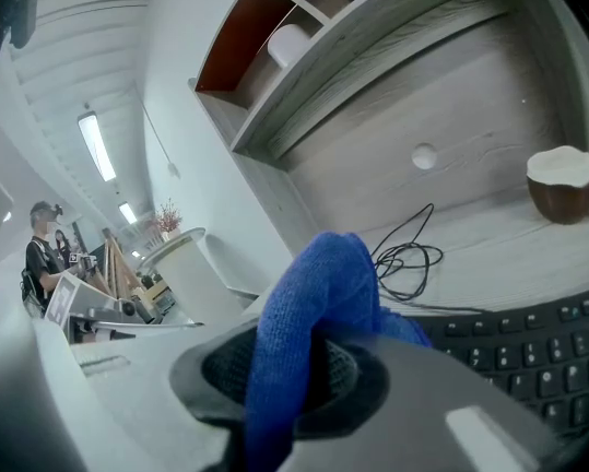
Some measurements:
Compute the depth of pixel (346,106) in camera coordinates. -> The camera is 27.9 centimetres from pixel (346,106).
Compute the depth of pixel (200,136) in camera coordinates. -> The camera is 67.6 centimetres from pixel (200,136).
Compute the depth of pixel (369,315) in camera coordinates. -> The camera is 10.3 centimetres from pixel (369,315).
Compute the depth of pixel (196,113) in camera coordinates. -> The camera is 60.3 centimetres from pixel (196,113).
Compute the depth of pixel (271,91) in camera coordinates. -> The camera is 21.4 centimetres from pixel (271,91).
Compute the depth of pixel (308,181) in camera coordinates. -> The camera is 42.8 centimetres from pixel (308,181).
